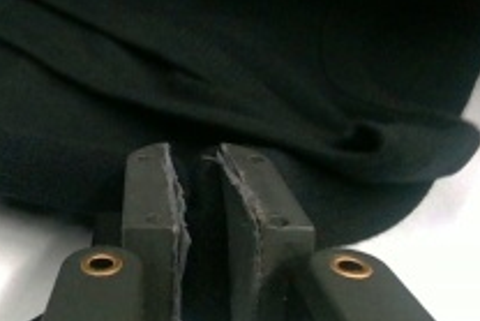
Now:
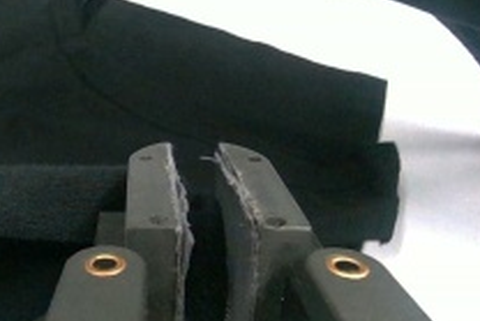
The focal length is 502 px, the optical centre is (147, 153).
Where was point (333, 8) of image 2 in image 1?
out of view
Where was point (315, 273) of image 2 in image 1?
on the gripper
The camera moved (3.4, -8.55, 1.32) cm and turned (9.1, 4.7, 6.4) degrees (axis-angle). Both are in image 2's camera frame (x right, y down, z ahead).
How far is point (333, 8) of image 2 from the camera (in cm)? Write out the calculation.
Same point in image 1: out of view, so can't triangulate
Estimated depth ≈ 40.3 cm
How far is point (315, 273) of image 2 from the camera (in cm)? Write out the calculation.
Same point in image 1: it moves with the camera, so can't triangulate
Estimated depth ≈ 7.0 cm
